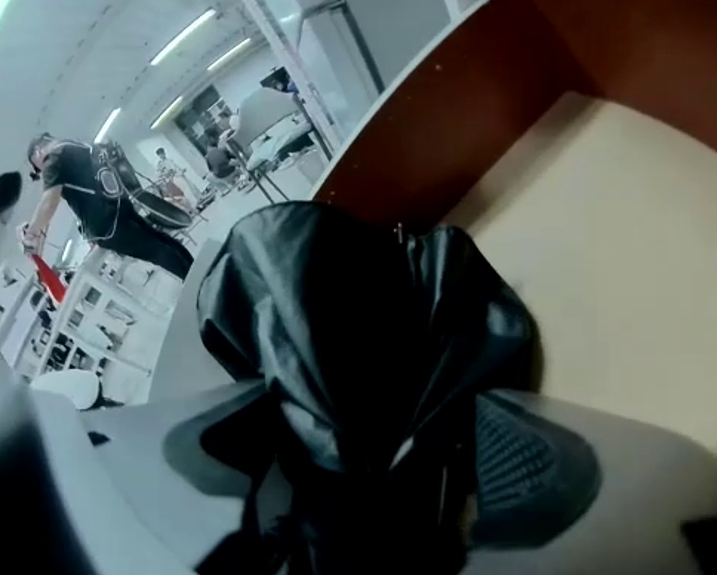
(1) Estimate, in the real 3D scene, the distance from the point at (557,113) to the point at (418,114). (Unit: millimeters) Digits only.
Solution: 114
(2) Not the pixel distance, the real one: how far is the point at (394,70) from the point at (366,209) (millimeters)? Digits only.
Solution: 267
(3) Of the point at (394,70) and the point at (557,113), which is a longer way from the camera?
Solution: point at (394,70)
(4) depth of the point at (252,320)
(Unit: millimeters) Digits only.
Solution: 108
(5) What distance is there between the point at (314,221) and the point at (446,263) (millimeters)? Digits only.
Solution: 69
(6) Where along the depth axis is the point at (446,263), counting from the camera (millimeters)? Digits only.
Solution: 110
(7) How much farther from the viewer is the point at (366,209) than the point at (314,221) (millimeters)? Digits only.
Solution: 56
(8) Depth estimate for the point at (418,114), please. (Unit: millimeters) Digits only.
Solution: 112
